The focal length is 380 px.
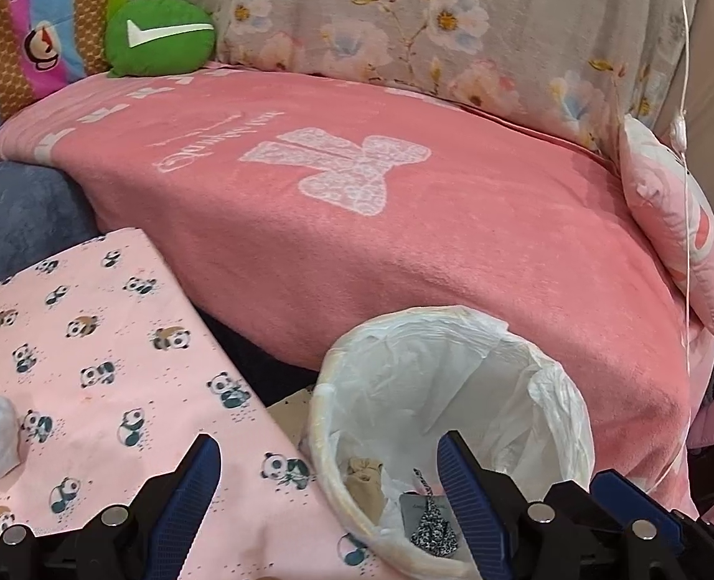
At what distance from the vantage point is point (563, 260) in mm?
437

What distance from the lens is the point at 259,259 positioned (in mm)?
461

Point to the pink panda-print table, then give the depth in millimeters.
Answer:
(122, 404), 253 millimeters

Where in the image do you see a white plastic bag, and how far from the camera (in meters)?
(496, 379), 0.376 meters

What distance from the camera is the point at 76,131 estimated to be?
0.553 metres

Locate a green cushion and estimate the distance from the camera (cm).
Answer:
(162, 44), 85.5 cm

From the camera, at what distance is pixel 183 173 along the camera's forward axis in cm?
45.3

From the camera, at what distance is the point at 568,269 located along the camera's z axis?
426mm

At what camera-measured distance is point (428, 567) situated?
19.0 cm

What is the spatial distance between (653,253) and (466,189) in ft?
1.331

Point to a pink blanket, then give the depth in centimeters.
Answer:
(384, 211), 43.6 centimeters

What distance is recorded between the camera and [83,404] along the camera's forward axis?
24.3 centimetres

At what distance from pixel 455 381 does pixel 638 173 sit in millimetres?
493

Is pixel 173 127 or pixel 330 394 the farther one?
pixel 173 127

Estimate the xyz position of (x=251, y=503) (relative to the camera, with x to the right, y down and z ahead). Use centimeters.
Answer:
(-6.9, 14.0, 21.8)

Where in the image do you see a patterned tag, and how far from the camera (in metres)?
(431,522), 0.396 metres

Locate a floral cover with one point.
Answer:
[415, 12]

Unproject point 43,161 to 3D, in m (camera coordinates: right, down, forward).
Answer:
(-0.612, -0.285, 0.545)

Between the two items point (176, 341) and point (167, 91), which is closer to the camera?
point (176, 341)

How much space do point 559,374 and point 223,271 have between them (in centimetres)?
42.5

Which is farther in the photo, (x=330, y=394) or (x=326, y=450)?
(x=330, y=394)

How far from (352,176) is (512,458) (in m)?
0.389

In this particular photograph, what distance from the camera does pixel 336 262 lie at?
0.419 m
